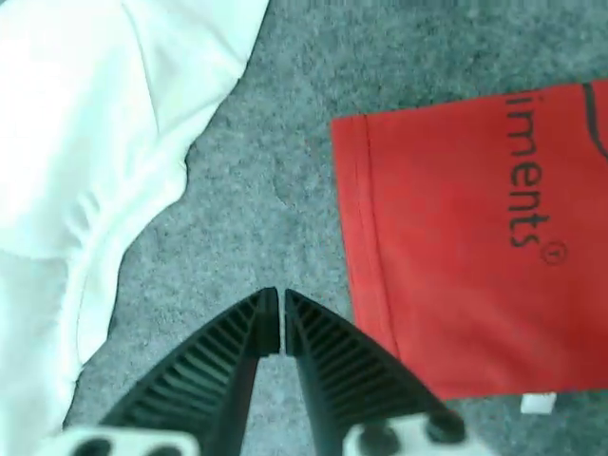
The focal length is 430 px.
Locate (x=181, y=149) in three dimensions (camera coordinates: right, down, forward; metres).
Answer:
(-0.061, -0.040, 0.215)

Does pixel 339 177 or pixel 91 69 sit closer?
pixel 91 69

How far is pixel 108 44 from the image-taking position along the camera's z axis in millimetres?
172

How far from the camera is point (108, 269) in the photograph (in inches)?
9.14

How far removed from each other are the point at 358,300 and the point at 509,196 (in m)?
0.09

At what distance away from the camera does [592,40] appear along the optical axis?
19.6 centimetres

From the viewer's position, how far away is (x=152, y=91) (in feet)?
0.61

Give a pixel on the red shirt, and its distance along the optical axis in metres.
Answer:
[456,238], 0.216 metres

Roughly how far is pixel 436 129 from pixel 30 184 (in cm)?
18.3

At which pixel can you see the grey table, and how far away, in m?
[276,171], 0.219 m

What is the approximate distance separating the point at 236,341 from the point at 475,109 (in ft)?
0.53

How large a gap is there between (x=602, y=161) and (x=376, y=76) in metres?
0.11

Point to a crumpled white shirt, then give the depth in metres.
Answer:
(86, 142), 0.188 metres

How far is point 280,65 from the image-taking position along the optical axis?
0.21 metres

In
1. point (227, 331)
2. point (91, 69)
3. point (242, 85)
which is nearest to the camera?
point (227, 331)

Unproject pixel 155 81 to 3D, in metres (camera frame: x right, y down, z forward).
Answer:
(-0.063, -0.063, 0.184)

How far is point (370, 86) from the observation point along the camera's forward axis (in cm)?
20.9

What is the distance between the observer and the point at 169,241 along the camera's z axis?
231mm

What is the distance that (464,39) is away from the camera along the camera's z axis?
0.20 m
